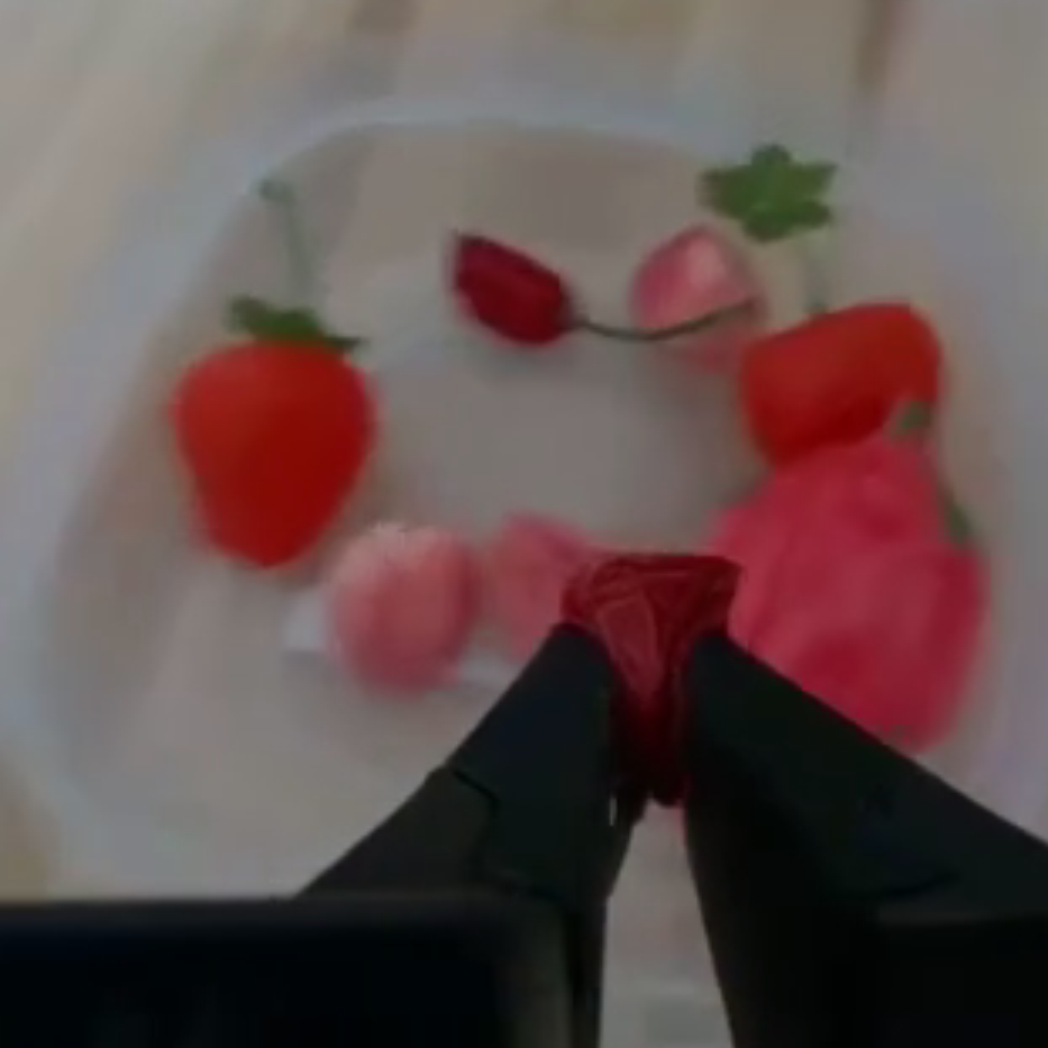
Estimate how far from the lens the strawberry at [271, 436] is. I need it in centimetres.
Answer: 19.7 cm
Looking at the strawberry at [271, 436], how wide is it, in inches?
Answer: 1.5 in
